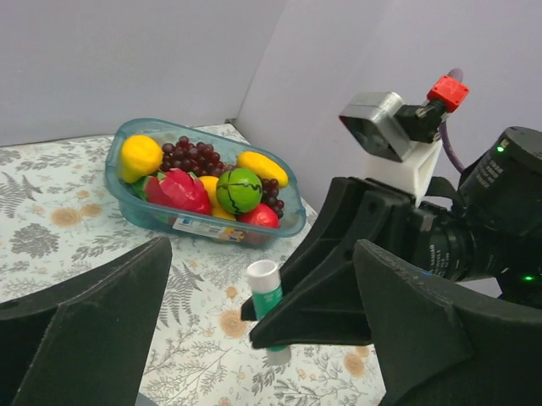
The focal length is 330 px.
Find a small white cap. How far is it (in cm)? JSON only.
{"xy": [281, 357], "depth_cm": 22.4}
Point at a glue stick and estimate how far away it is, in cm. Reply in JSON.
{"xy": [264, 275], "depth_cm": 20.1}
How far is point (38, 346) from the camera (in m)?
0.06
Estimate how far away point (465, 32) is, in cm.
56.8
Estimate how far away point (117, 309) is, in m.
0.10
